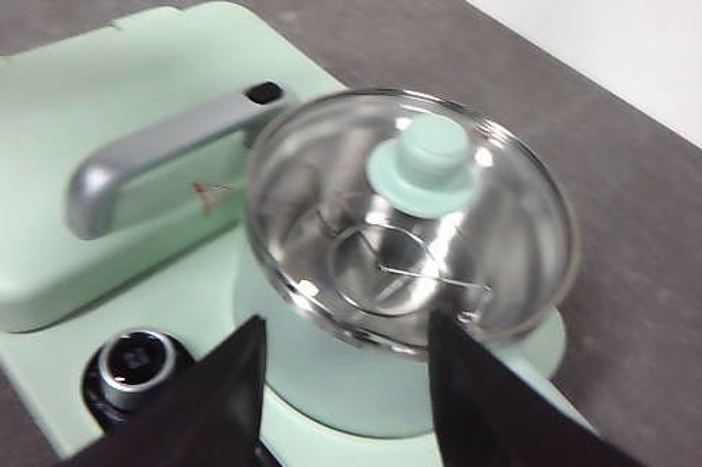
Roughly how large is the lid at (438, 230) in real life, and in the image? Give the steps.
Actual span ≈ 15.4 cm
Edge pixels: (248, 182), (576, 266)
Apparent span = √((576 − 248)² + (266 − 182)²) = 339 px
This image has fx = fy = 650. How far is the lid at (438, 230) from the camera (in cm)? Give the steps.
Depth = focal length × actual span / apparent span = 650 × 15.4 / 339 = 29.5 cm
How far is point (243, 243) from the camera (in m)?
0.291
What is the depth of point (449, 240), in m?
0.373
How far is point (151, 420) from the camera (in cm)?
8.3
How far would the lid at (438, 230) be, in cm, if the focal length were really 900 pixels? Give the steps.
Depth = focal length × actual span / apparent span = 900 × 15.4 / 339 = 40.9 cm
